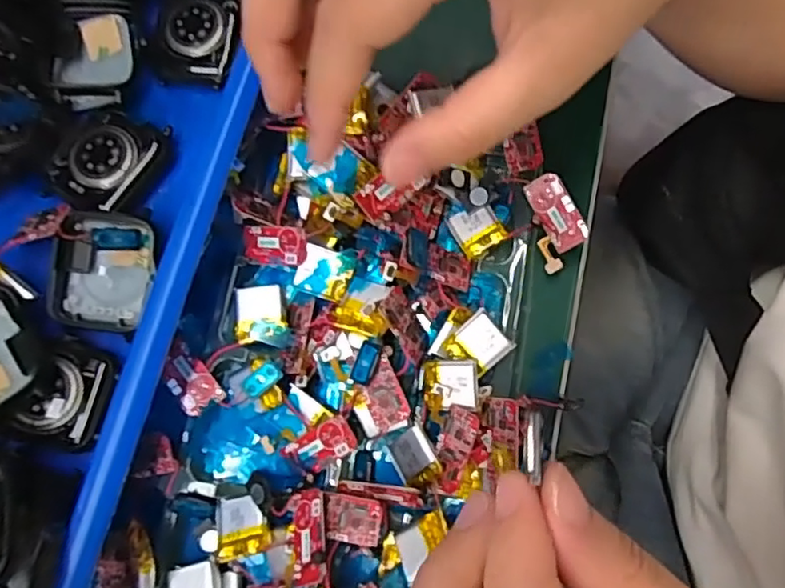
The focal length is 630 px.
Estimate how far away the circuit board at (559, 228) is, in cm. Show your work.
Edge pixels: (527, 183), (558, 270)
Real size ≈ 3.6 cm
Apparent size = √((558 − 527)² + (270 − 183)²) = 92 px
Distance = focal length × real size / apparent size = 630 × 3.6 / 92 = 24.7 cm
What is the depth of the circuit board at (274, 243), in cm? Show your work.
Edge pixels: (243, 242), (307, 247)
Real size ≈ 2.4 cm
Apparent size = √((307 − 243)² + (247 − 242)²) = 64 px
Distance = focal length × real size / apparent size = 630 × 2.4 / 64 = 23.6 cm
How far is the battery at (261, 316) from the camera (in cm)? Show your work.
Edge pixels: (275, 284), (275, 348)
Real size ≈ 2.4 cm
Apparent size = 348 − 284 = 64 px
Distance = focal length × real size / apparent size = 630 × 2.4 / 64 = 23.6 cm
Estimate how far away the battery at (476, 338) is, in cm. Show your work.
Edge pixels: (438, 354), (486, 312)
Real size ≈ 2.3 cm
Apparent size = √((486 − 438)² + (354 − 312)²) = 64 px
Distance = focal length × real size / apparent size = 630 × 2.3 / 64 = 22.6 cm
